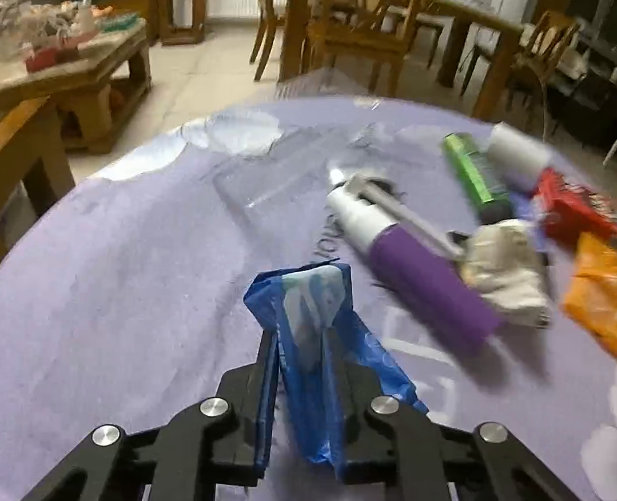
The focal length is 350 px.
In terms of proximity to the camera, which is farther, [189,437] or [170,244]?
[170,244]

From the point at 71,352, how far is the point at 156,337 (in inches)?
1.60

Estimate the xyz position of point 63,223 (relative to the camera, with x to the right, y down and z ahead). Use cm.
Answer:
(-13.6, -1.6, 16.3)

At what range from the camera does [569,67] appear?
192.8 centimetres

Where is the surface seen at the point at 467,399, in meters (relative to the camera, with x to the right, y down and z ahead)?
(0.070, 0.065, 0.133)

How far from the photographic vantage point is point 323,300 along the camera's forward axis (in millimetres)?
112

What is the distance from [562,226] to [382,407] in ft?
0.70

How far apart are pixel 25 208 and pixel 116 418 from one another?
81.3 cm

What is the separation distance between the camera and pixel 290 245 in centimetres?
17.6

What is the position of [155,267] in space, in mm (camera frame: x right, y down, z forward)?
(-72, 8, 156)

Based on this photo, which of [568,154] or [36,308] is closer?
[36,308]

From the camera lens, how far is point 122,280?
148mm

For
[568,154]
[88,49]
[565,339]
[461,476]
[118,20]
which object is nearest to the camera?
[461,476]

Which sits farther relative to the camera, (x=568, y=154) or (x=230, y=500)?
(x=568, y=154)

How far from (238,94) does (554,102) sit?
8.583 ft

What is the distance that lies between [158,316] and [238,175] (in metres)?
0.10

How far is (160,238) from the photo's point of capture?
16.7cm

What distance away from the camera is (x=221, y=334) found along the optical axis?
0.14 metres

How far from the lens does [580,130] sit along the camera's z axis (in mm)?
2325

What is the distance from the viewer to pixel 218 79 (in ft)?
6.40

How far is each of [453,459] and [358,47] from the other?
1.65 m

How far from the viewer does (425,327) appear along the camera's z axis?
15.6 centimetres

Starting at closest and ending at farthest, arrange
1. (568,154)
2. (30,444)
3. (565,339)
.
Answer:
(30,444)
(565,339)
(568,154)
